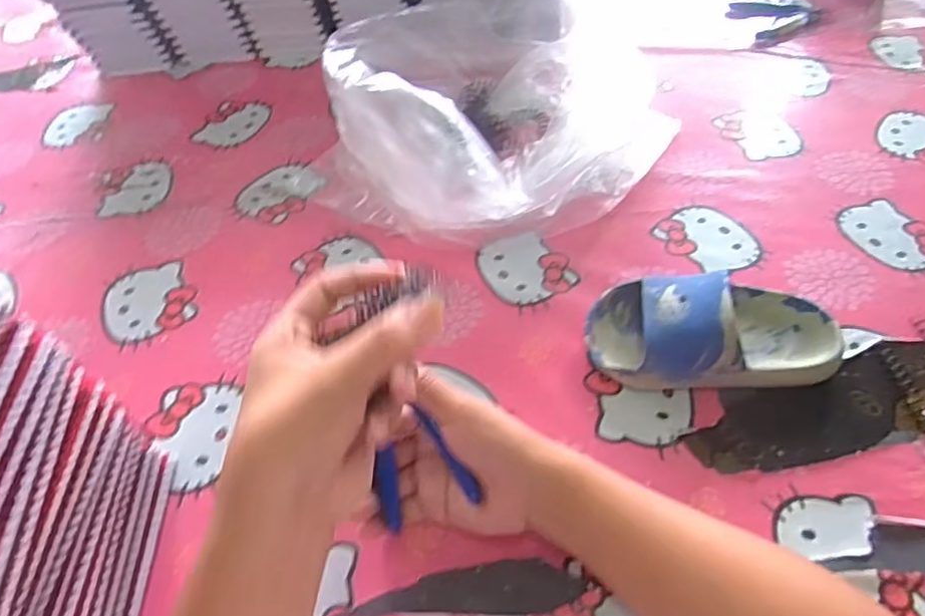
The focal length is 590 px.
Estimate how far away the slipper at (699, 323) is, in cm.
41.8
